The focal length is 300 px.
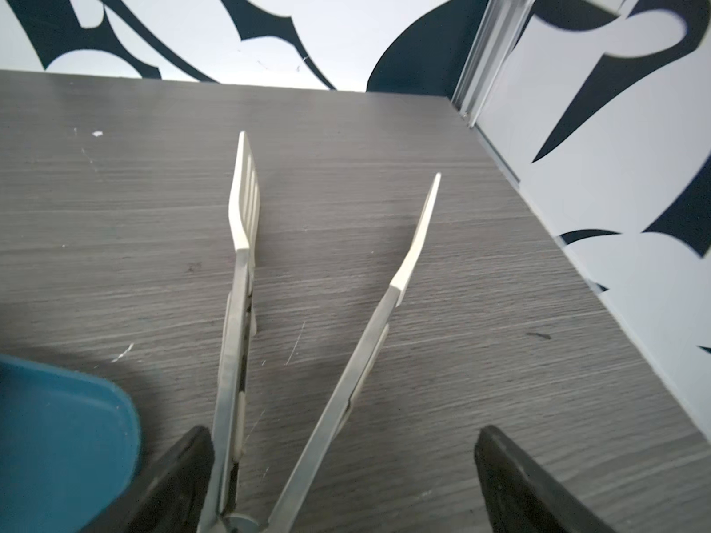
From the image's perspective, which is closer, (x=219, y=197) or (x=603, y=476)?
(x=603, y=476)

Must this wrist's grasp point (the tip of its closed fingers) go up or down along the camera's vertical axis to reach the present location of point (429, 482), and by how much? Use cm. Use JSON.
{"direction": "down", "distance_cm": 4.7}

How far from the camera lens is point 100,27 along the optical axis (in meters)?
0.306

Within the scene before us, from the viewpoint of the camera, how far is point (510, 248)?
10.40 inches

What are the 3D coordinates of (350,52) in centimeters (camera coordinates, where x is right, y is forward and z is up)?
(-0.7, 37.7, 25.2)

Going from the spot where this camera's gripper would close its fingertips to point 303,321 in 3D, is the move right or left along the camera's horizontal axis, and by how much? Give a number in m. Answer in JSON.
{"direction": "left", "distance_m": 0.028}

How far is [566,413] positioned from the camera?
0.593 feet

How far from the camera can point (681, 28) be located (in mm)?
236

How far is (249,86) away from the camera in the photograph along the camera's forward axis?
36.0 cm

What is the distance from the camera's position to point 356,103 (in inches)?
14.83

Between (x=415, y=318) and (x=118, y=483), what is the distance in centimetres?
16.9

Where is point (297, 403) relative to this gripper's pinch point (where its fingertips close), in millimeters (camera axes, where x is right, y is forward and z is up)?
(-26, 63, -16)

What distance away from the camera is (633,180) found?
0.270m

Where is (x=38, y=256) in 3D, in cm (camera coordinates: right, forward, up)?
(-19.9, 18.0, 0.6)

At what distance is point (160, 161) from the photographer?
0.253 metres

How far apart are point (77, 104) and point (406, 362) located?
0.377 m

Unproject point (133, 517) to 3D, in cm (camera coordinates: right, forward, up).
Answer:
(-4.9, 6.4, -5.2)

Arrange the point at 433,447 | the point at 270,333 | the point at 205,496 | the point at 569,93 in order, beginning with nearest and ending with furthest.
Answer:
1. the point at 205,496
2. the point at 433,447
3. the point at 270,333
4. the point at 569,93

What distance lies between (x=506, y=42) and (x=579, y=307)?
322mm

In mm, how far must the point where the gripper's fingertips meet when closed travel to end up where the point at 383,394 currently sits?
77

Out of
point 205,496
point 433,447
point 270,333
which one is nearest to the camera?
point 205,496

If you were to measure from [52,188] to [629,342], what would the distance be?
439mm

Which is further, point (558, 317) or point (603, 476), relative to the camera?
point (558, 317)

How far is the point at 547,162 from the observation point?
349 mm

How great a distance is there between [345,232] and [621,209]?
0.254 metres

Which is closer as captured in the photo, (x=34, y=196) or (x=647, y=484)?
(x=647, y=484)

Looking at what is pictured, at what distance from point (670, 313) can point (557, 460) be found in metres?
0.181
